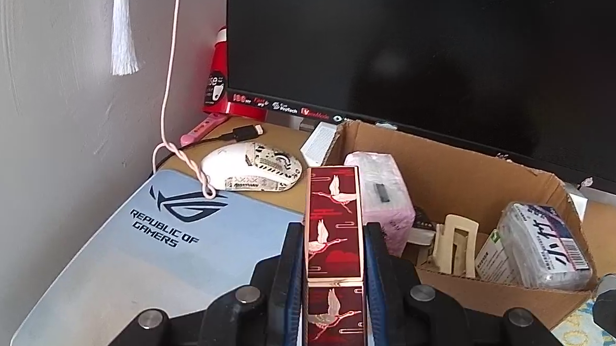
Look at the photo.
Suppose each object is pasted where the other one was. Is the white mouse now to the right or left of the pink tissue pack?
A. right B. left

A.

If a crop box centered on the pink tissue pack were slid until it was centered on the white mouse, would it slide left or right?
A. left B. right

A.

Raising the minimum range of a depth filter until one of the white mouse or the pink tissue pack is dropped, which goes first?
A. the pink tissue pack B. the white mouse

A.

